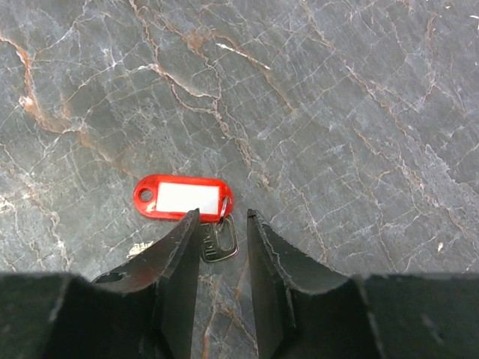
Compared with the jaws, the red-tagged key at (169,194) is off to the left.
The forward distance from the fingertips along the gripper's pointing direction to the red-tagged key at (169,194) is 1.1 centimetres.
